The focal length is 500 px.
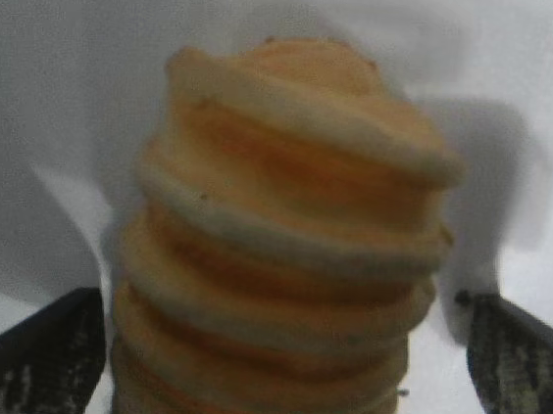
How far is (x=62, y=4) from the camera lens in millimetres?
107

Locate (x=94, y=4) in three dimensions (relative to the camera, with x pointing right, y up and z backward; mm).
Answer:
(-38, 43, -106)

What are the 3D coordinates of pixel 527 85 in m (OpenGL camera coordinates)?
(0.053, 0.026, -0.106)

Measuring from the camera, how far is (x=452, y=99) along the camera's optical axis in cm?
10.9

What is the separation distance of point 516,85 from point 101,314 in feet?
0.348

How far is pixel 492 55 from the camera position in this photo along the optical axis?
0.105m

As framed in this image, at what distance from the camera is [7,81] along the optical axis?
11.4 cm

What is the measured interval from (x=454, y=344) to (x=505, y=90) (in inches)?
2.64

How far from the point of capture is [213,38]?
106mm

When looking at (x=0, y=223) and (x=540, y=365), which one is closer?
(x=540, y=365)

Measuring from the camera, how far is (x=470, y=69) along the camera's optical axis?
0.106 meters

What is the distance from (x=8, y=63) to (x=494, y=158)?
110 mm

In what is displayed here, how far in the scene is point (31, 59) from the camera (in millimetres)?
112

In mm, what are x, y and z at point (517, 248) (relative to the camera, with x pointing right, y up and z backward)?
(58, -10, -122)

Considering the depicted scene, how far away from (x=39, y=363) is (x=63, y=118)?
0.178 feet

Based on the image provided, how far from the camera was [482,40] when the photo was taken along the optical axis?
10.4 cm

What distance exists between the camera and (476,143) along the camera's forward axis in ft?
0.368

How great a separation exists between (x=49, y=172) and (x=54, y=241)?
0.061 feet

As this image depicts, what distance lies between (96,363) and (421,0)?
0.106m
